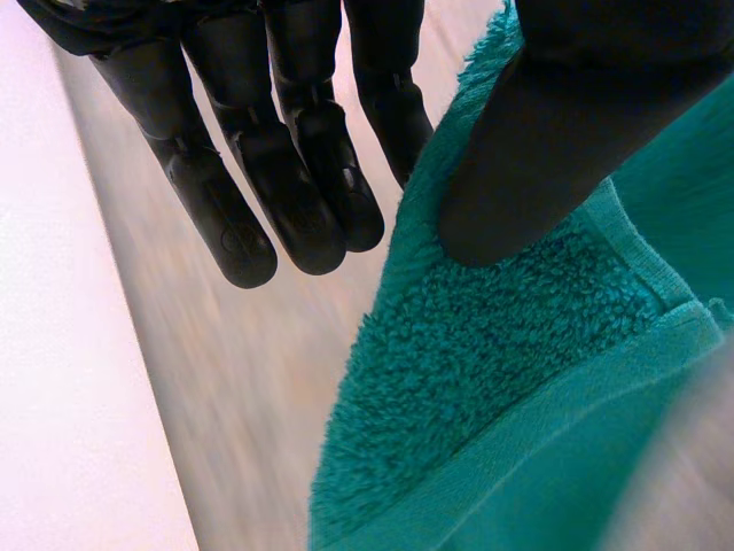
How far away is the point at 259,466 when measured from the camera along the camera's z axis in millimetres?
518

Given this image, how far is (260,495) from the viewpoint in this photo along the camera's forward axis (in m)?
0.510

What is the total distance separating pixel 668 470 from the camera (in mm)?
535
